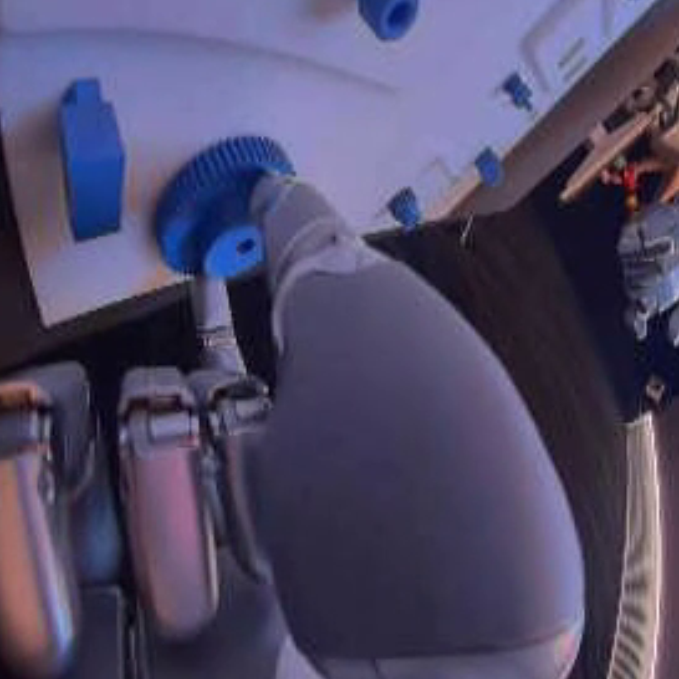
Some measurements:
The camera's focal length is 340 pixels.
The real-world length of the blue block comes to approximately three centimetres.
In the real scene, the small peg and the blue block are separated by seven centimetres, point to point.
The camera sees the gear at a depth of eleven centimetres.
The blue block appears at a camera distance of five centimetres.
